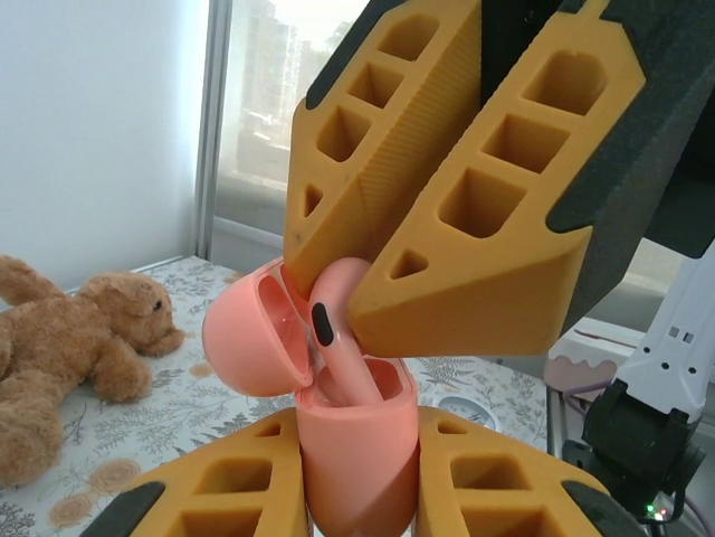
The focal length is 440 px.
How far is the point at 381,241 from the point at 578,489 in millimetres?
56

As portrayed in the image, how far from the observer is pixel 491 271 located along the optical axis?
2.49 inches

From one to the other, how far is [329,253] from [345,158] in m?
0.022

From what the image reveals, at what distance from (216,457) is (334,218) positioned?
0.045 meters

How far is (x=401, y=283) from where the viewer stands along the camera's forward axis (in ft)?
0.227

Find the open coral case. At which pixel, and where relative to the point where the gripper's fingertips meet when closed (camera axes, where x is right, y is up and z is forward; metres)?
(358, 436), offset (-0.001, 0.009, -0.027)

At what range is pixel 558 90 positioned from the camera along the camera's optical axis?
0.073m

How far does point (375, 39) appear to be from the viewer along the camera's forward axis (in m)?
0.089

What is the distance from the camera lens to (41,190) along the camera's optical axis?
0.649 metres

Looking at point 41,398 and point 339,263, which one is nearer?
point 339,263

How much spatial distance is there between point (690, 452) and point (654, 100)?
1.408 feet

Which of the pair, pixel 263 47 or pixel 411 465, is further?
pixel 263 47

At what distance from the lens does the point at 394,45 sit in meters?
0.090

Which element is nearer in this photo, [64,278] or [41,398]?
[41,398]

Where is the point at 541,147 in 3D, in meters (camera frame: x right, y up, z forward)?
(0.030, 0.019, 0.069)

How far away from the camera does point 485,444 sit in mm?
73

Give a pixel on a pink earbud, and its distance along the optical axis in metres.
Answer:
(339, 341), 0.075 metres

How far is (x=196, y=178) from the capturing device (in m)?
0.914

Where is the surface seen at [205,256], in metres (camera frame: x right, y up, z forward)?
(-0.322, 0.026, 0.959)
